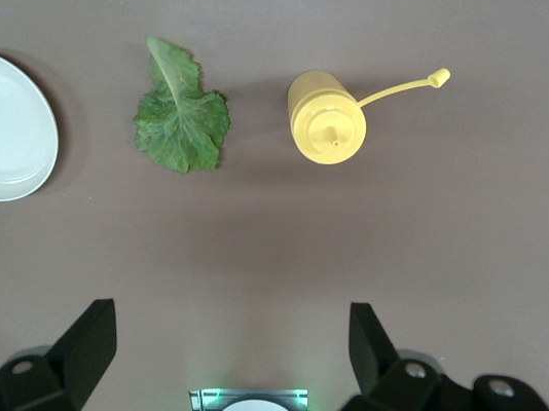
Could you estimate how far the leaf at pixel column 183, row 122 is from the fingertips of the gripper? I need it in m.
0.351 m.
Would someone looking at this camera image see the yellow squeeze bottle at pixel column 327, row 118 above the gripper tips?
Yes.
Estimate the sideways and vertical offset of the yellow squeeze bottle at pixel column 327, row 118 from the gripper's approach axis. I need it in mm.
You'd move 65 mm right and 79 mm up.
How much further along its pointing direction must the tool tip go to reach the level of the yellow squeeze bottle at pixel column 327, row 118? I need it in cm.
It's 16.8 cm.
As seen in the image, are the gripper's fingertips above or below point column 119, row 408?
The gripper's fingertips appear above point column 119, row 408 in the image.
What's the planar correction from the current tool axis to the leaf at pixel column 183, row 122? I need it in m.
Move the gripper 0.082 m left and 0.075 m up.
